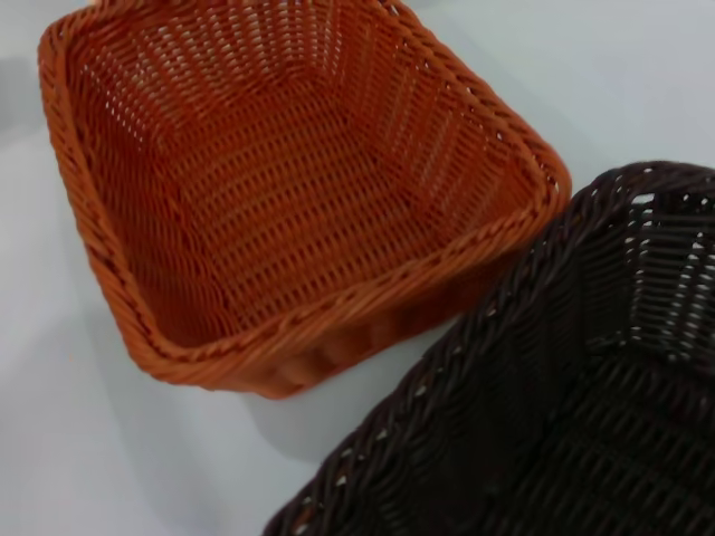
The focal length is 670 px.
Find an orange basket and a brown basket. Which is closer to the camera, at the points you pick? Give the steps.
Orange basket: pixel (279, 190), depth ≈ 41.9 cm
Brown basket: pixel (559, 412), depth ≈ 30.4 cm
Compare the depths: 30.4 < 41.9
Closer: brown basket
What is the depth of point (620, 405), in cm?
30.3
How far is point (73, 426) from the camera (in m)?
0.351
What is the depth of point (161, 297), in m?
0.326
